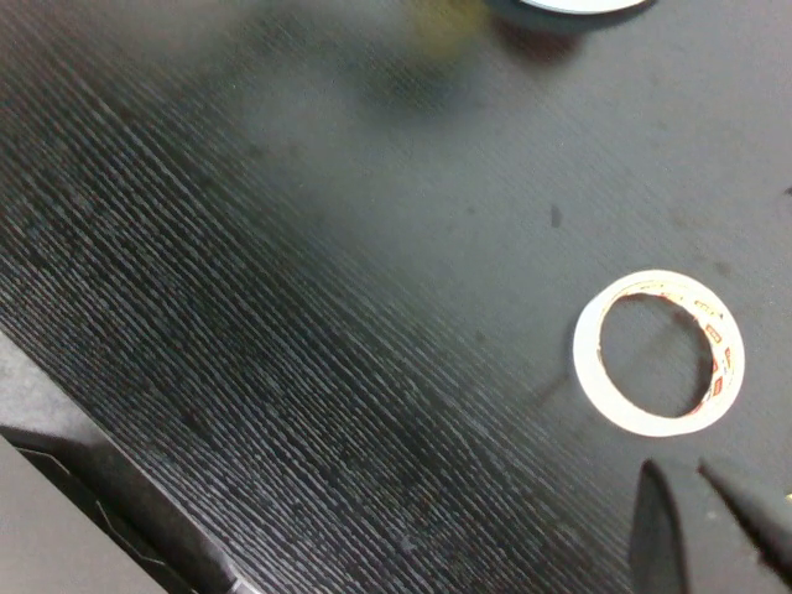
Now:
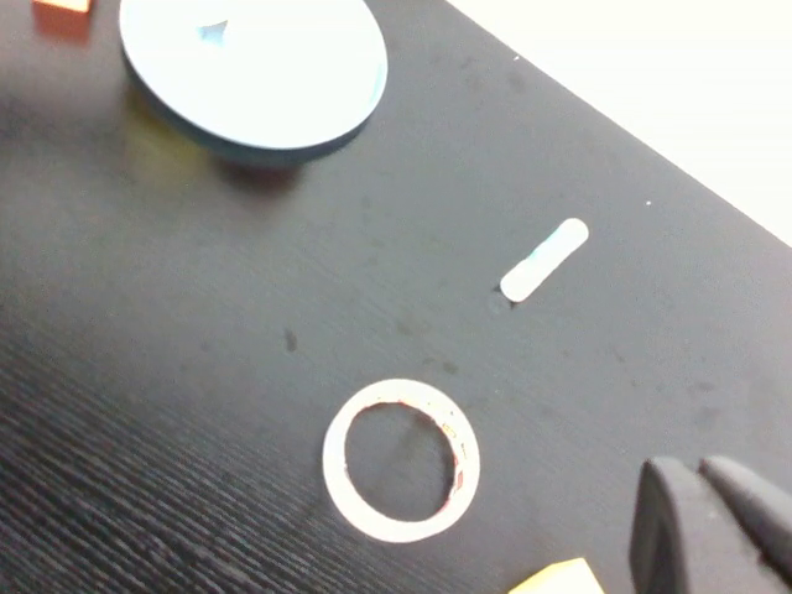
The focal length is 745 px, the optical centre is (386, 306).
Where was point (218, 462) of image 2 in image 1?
[472, 322]
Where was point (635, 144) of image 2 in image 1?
out of view
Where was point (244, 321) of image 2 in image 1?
[512, 189]
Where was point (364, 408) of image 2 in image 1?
[623, 296]
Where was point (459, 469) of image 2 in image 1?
[718, 375]
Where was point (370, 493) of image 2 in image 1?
[619, 379]
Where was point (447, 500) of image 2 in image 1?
[699, 404]
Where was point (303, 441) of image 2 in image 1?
[556, 317]
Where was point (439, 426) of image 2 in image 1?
[702, 327]
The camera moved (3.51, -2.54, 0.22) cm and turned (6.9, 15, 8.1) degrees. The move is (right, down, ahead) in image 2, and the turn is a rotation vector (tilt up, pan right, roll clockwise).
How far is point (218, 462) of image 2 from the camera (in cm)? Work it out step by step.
Match in image 1: (472, 322)
Lens distortion: small
With the camera's turn undone = (472, 322) rotated by (-6.9, -15, -8.1) degrees = (284, 414)
Disparity in x = 284 − 218 = 66 px
Pixels from centre = 284 − 386 = -102 px
Depth = (focal length × move right − pixels from centre × move ahead) ÷ disparity = (745 × 3.51 − (-102) × 0.22) ÷ 66 = (2614.95 − (-22.44)) ÷ 66 = 2637.39 ÷ 66 = 40.0 cm
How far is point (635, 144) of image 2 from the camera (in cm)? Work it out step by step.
Match in image 1: out of view, so can't triangulate
Depth ≈ 63.0 cm
